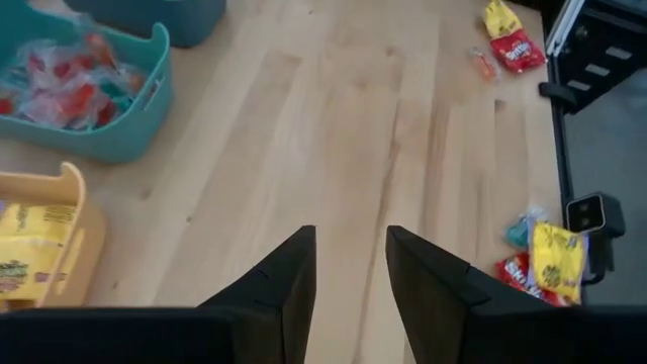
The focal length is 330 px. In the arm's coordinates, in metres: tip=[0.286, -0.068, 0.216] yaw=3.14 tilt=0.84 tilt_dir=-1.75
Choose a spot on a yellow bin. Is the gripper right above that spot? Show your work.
Yellow bin: pixel (38, 188)
Going straight down, the gripper lands at: (293, 312)
Offset right in the image ≈ -0.224 m
Offset up in the image ≈ 0.091 m
Image right, in the arm's axes = (cos(yaw), sin(yaw)) = (cos(3.14), sin(3.14)) = (-1.000, 0.002)
Image up, in the arm's axes = (-sin(yaw), cos(yaw)) = (-0.002, -1.000)
Move = offset right × image right + offset up × image up = -0.224 × (-1.000, 0.002) + 0.091 × (-0.002, -1.000) = (0.224, -0.091) m
New position = tip + move = (0.286, -0.068) + (0.224, -0.091) = (0.510, -0.159) m
Length of the move = √(0.224² + (-0.091)²) = 0.242 m
Lined up (within 0.02 m)? 0.242 ≥ 0.02, so no
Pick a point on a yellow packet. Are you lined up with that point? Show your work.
Yellow packet: pixel (558, 246)
Going straight down, the gripper lands at: (293, 312)
Offset right in the image ≈ 0.287 m
Offset up in the image ≈ 0.070 m
Image right, in the arm's axes = (cos(yaw), sin(yaw)) = (cos(3.14), sin(3.14)) = (-1.000, 0.002)
Image up, in the arm's axes = (-sin(yaw), cos(yaw)) = (-0.002, -1.000)
Move = offset right × image right + offset up × image up = 0.287 × (-1.000, 0.002) + 0.070 × (-0.002, -1.000) = (-0.287, -0.069) m
New position = tip + move = (0.286, -0.068) + (-0.287, -0.069) = (-0.001, -0.137) m
Length of the move = √((-0.287)² + (-0.069)²) = 0.295 m
Lined up (within 0.02 m)? 0.295 ≥ 0.02, so no
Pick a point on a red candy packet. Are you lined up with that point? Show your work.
Red candy packet: pixel (513, 266)
Going straight down, the gripper lands at: (293, 312)
Offset right in the image ≈ 0.237 m
Offset up in the image ≈ 0.050 m
Image right, in the arm's axes = (cos(yaw), sin(yaw)) = (cos(3.14), sin(3.14)) = (-1.000, 0.002)
Image up, in the arm's axes = (-sin(yaw), cos(yaw)) = (-0.002, -1.000)
Move = offset right × image right + offset up × image up = 0.237 × (-1.000, 0.002) + 0.050 × (-0.002, -1.000) = (-0.237, -0.050) m
New position = tip + move = (0.286, -0.068) + (-0.237, -0.050) = (0.049, -0.118) m
Length of the move = √((-0.237)² + (-0.050)²) = 0.242 m
Lined up (within 0.02 m)? 0.242 ≥ 0.02, so no
